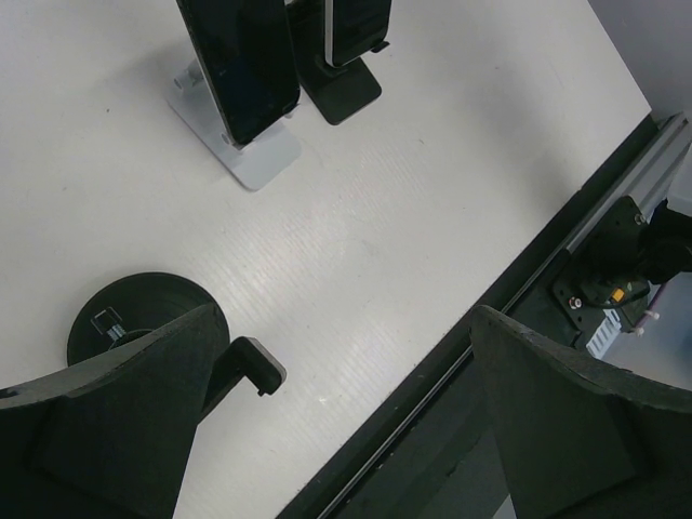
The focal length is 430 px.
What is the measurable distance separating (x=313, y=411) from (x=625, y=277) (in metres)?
0.377

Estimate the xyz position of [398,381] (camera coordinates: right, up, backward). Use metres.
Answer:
(0.047, -0.109, -0.403)

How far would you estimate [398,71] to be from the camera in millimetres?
445

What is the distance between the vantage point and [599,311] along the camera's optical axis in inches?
19.96

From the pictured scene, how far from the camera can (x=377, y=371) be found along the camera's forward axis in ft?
1.300

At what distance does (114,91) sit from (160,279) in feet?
0.515

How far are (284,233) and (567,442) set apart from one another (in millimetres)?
316

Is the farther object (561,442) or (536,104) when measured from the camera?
(536,104)

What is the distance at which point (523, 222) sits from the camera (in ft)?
1.604

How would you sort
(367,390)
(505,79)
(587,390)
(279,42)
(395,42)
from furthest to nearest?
(505,79) → (395,42) → (367,390) → (279,42) → (587,390)

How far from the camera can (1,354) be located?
290 mm

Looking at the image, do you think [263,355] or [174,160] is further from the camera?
[174,160]

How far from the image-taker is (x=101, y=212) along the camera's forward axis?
1.061ft

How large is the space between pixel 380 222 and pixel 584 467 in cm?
34.6

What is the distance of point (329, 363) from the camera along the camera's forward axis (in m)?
0.379

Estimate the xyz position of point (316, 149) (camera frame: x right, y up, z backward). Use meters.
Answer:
(-0.030, 0.109, -0.399)

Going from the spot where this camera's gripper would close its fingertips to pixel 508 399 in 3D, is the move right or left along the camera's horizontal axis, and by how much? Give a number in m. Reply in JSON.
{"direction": "right", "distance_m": 0.046}

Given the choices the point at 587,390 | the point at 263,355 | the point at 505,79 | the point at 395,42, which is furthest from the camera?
the point at 505,79

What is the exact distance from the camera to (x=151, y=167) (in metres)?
0.341

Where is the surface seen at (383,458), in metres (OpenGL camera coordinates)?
(0.032, -0.177, -0.388)

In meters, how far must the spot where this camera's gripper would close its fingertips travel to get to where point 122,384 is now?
0.077

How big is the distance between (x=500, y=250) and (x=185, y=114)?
1.130ft

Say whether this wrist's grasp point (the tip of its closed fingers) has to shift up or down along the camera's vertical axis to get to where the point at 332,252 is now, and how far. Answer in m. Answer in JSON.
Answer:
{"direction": "up", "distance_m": 0.030}

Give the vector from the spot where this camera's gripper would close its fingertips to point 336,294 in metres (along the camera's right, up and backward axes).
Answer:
(-0.009, -0.009, -0.240)

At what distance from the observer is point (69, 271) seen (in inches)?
12.25

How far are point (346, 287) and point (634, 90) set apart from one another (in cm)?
53.7

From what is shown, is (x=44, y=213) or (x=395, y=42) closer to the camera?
(x=44, y=213)
